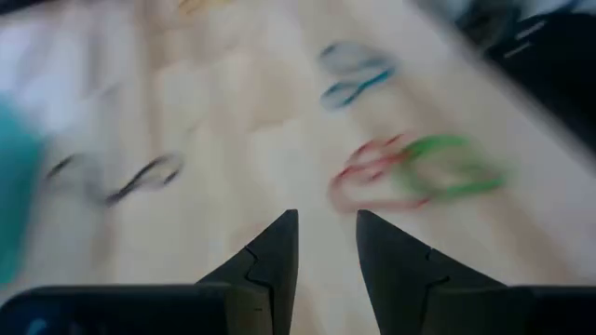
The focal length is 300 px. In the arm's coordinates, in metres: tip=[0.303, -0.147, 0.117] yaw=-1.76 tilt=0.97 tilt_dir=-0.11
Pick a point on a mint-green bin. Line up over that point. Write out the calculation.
Mint-green bin: at (21, 143)
Spot straight below the gripper: (336, 295)
Offset right in the picture ≈ -0.291 m
Offset up in the picture ≈ 0.140 m
Picture right, in the arm's axes = (cos(yaw), sin(yaw)) = (cos(-1.76), sin(-1.76)) = (-0.188, -0.982)
Picture up, in the arm's axes = (-sin(yaw), cos(yaw)) = (0.982, -0.188)
Move = offset right × picture right + offset up × picture up = -0.291 × (-0.188, -0.982) + 0.140 × (0.982, -0.188) = (0.192, 0.259) m
New position = tip + move = (0.303, -0.147) + (0.192, 0.259) = (0.495, 0.112) m
Length of the move = √(0.192² + 0.259²) = 0.322 m
Lined up before moving (within 0.02 m)? 0.322 ≥ 0.02, so no
